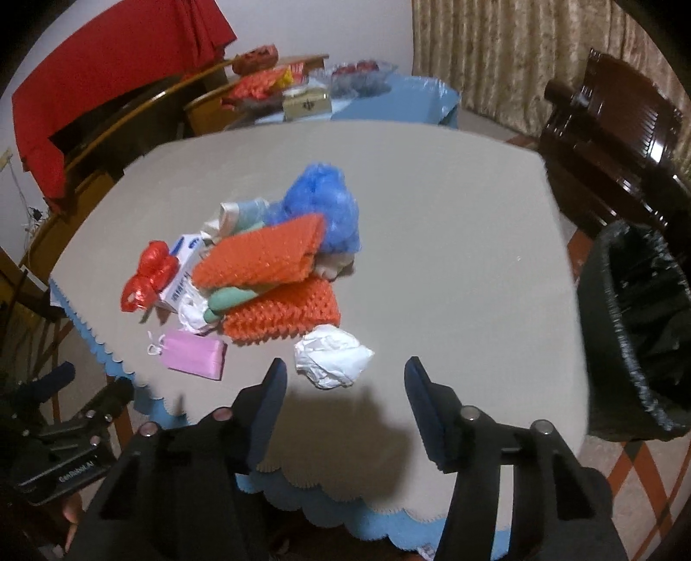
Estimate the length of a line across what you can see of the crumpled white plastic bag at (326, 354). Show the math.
Physical size ~ 5.3 cm
Edge pixels: (303, 336), (356, 379)
Size in the image = sqrt((356 - 303)**2 + (379 - 336)**2) = 68 px
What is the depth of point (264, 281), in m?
0.19
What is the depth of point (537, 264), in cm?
25.4
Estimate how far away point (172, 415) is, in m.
0.21
